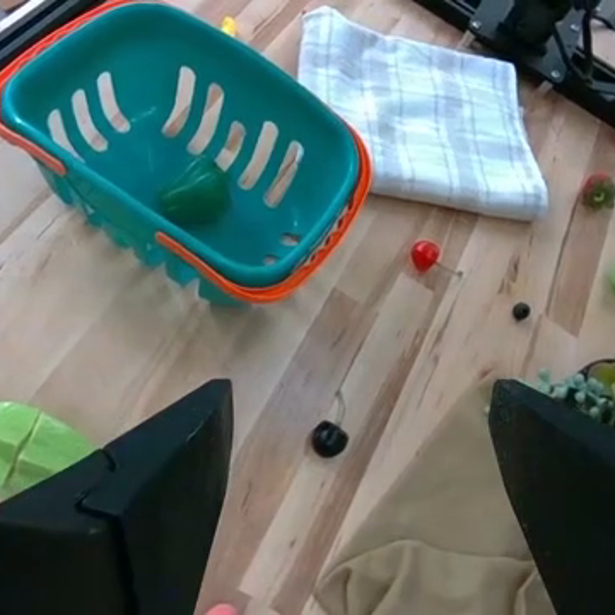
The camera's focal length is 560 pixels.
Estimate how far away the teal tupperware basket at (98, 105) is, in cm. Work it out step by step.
Physical span ≈ 22.5 cm
Edge pixels: (53, 41), (315, 247)
Span in pixels = sqrt((315 - 53)^2 + (247 - 41)^2) = 333 px
Distance = focal length * physical span / span in pixels = 560 * 22.5 / 333 = 37.8 cm
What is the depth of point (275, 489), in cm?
38.5
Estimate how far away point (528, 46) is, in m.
0.648
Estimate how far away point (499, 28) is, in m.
0.646
